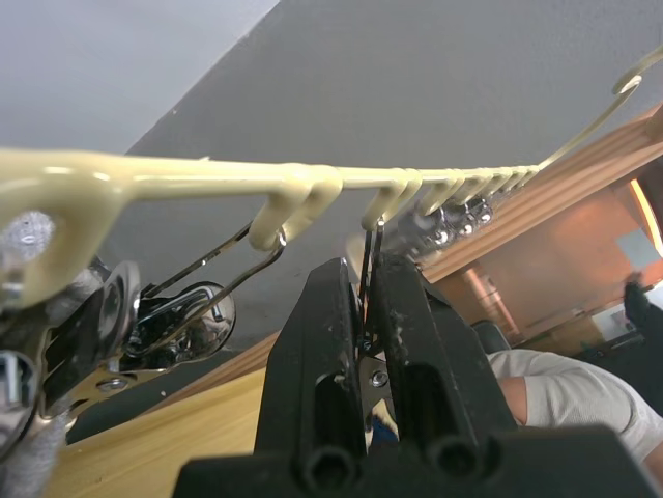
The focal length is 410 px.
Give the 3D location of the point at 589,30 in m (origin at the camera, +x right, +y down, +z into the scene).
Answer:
(0.320, -0.269, 0.501)

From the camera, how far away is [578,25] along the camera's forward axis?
0.509 metres

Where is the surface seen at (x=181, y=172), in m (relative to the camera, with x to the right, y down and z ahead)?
(-0.024, -0.012, 0.065)

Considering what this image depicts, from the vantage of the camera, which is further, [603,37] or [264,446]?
[603,37]

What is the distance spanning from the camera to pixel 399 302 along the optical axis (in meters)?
0.076

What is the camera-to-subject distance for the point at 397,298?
0.077 metres

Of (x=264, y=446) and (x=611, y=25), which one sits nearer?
(x=264, y=446)

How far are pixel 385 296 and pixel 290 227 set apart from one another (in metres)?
0.026

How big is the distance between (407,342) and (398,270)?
0.022 meters

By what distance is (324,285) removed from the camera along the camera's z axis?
0.085 meters

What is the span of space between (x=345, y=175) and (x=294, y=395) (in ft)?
0.147

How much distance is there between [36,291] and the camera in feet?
0.241

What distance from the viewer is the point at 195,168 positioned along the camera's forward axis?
0.067 meters

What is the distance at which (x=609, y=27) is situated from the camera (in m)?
0.488

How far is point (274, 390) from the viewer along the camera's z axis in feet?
0.214

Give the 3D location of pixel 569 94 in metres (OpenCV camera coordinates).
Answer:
(0.301, -0.193, 0.514)

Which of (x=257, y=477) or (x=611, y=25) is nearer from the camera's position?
(x=257, y=477)

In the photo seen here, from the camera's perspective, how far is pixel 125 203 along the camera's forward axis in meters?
0.061

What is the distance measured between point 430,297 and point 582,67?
56.5cm

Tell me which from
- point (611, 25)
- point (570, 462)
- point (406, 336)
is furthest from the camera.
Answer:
point (611, 25)

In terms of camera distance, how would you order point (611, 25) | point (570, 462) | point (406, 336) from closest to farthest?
1. point (570, 462)
2. point (406, 336)
3. point (611, 25)

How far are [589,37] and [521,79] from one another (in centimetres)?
8.6

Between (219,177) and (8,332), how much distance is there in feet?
0.291
